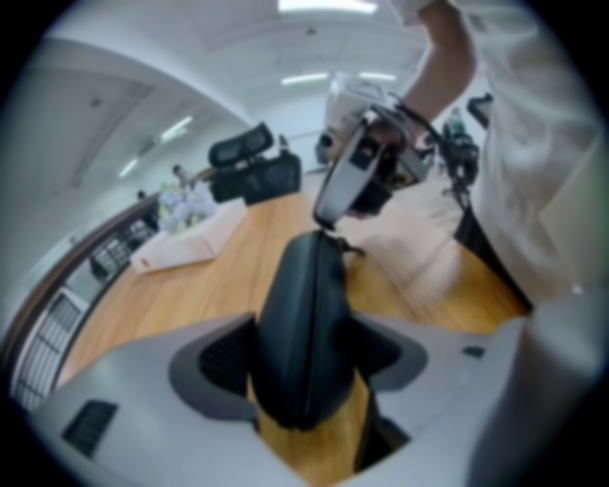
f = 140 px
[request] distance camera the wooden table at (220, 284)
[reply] approximately 19.8 cm
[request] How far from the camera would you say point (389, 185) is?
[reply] approximately 16.6 cm
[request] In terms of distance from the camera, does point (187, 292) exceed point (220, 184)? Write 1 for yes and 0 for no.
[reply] 0
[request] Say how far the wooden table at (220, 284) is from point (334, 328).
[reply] approximately 18.3 cm
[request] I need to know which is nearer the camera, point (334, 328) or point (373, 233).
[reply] point (334, 328)
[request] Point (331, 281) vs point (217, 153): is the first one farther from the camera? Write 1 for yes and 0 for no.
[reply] 0
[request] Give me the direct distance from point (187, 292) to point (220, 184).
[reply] approximately 72.0 cm
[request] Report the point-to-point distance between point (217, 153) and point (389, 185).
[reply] approximately 78.7 cm
